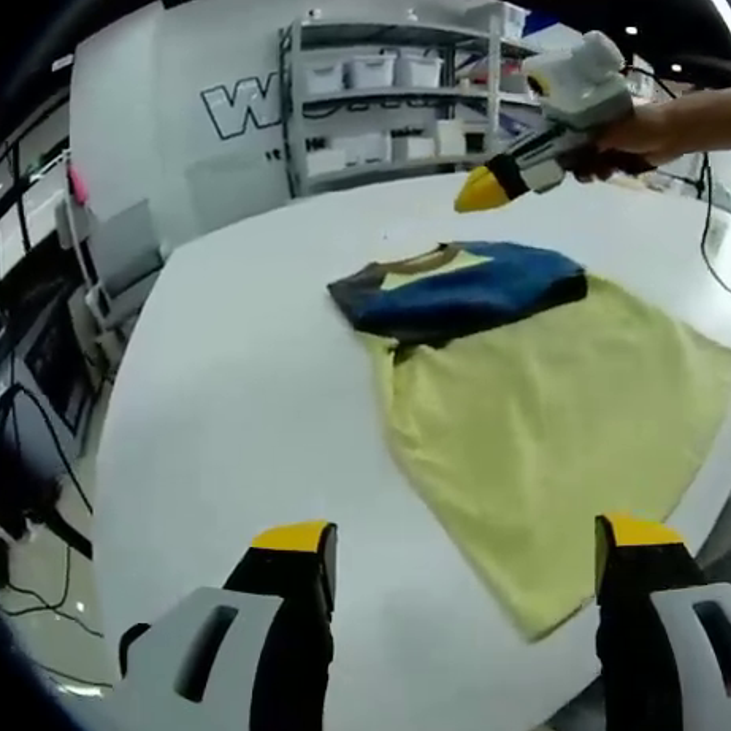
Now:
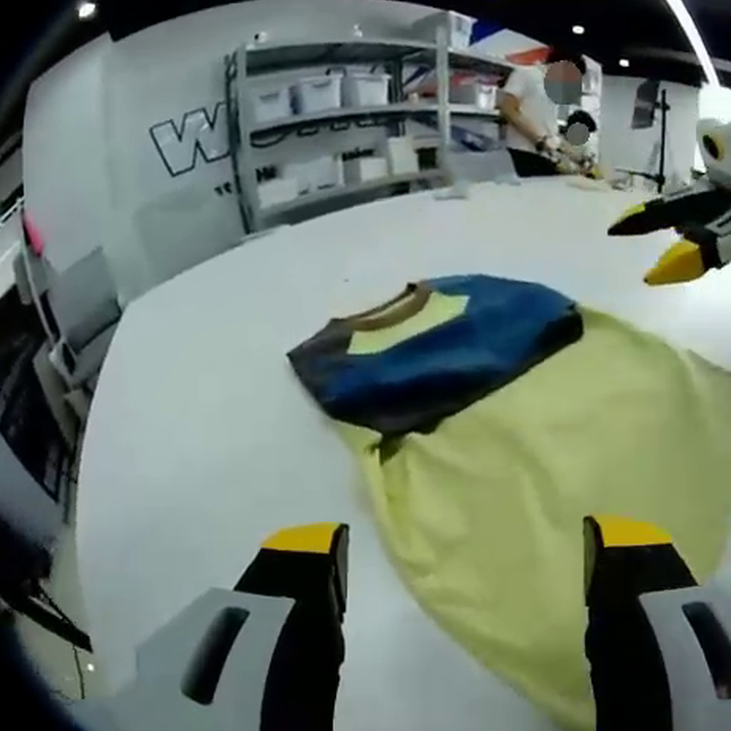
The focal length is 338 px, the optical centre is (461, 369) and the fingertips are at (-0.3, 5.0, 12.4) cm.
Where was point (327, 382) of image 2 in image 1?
[358, 304]
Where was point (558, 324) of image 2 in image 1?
[565, 282]
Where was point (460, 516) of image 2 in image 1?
[454, 409]
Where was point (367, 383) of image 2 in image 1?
[393, 305]
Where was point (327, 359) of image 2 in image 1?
[362, 291]
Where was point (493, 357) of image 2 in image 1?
[505, 298]
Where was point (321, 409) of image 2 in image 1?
[350, 324]
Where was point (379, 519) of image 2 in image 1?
[384, 405]
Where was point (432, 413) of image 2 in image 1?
[444, 332]
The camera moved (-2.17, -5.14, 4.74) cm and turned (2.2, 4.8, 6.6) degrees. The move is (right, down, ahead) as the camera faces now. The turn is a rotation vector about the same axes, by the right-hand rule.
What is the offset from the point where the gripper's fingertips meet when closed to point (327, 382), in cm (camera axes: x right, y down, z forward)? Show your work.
In image 1: (358, 304)
Lens distortion: too large to triangulate
Depth ~ 28.1 cm
Right of the camera ~ -11.8 cm
Down from the camera ~ 1.2 cm
From the fingertips = (right, down, depth) - fingertips = (-11.8, 1.2, 28.1) - (-0.3, 5.0, 12.4) = (-11.5, -3.8, 15.7) cm
Would the fingertips close on that exact spot? no
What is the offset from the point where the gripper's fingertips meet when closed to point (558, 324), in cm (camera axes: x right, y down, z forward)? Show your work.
In image 1: (565, 282)
Lens distortion: too large to triangulate
Depth ~ 33.7 cm
Right of the camera ~ 10.1 cm
Down from the camera ~ -4.7 cm
From the fingertips = (right, down, depth) - fingertips = (10.1, -4.7, 33.7) - (-0.3, 5.0, 12.4) = (10.4, -9.7, 21.3) cm
Would the fingertips close on that exact spot? no
